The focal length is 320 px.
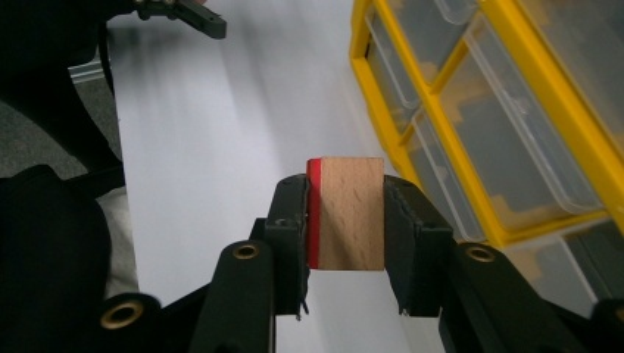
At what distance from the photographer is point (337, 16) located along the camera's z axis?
43.3 cm

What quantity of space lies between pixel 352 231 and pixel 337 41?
0.390 m

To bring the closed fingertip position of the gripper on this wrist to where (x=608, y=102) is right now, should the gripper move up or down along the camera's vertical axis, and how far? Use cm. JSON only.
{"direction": "up", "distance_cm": 3.7}

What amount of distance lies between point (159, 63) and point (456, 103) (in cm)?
35.5

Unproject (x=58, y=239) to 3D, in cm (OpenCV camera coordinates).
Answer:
(-28.0, 6.9, 35.1)

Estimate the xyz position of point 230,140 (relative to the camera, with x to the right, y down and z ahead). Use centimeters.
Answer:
(-9.4, -4.1, 37.1)

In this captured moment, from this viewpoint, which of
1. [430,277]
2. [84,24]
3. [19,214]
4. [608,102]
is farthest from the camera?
[19,214]

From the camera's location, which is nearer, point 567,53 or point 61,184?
point 567,53

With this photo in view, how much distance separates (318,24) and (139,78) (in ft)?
0.792

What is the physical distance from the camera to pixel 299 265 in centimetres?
7.0

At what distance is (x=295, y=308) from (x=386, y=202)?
34 millimetres

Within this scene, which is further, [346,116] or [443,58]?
[346,116]

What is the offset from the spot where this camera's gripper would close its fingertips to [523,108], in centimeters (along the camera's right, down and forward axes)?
(10.0, -4.2, 5.1)

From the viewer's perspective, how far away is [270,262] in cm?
6.3

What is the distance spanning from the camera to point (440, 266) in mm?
69

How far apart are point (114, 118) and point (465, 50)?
1.250 meters

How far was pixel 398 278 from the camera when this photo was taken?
75 mm

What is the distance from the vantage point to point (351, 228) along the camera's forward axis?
0.268ft

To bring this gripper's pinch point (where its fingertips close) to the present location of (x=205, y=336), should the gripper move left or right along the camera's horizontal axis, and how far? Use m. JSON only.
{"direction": "left", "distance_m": 0.024}

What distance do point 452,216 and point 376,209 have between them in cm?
22.6

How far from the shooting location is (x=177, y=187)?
0.351m

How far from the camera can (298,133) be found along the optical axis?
1.234ft

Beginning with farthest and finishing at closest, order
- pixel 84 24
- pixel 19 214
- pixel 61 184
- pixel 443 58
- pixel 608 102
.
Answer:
pixel 61 184 > pixel 19 214 > pixel 84 24 > pixel 443 58 > pixel 608 102

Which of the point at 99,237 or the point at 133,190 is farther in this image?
the point at 99,237

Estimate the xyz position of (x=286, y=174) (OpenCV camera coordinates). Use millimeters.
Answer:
(-28, -2, 359)

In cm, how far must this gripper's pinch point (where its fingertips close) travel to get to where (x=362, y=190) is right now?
3.0

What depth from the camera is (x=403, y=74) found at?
281 mm
